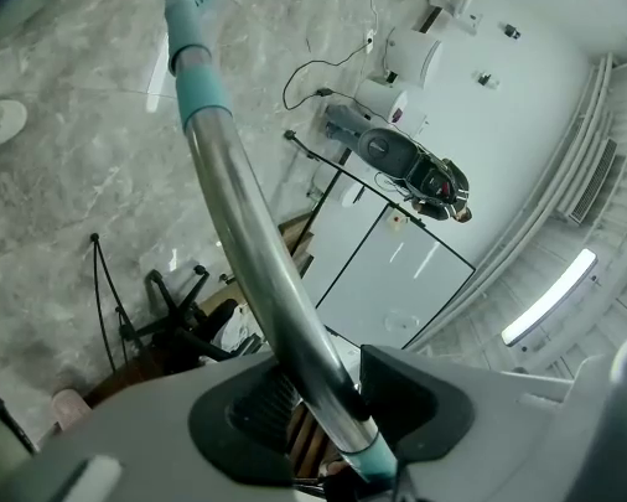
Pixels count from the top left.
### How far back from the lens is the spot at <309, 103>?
1.12 m

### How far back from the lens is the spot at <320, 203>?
1.48 m

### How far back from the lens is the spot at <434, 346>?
2.50 m

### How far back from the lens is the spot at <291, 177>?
1.65 m

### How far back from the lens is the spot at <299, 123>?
1.19 m

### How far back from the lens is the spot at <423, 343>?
2.69 m

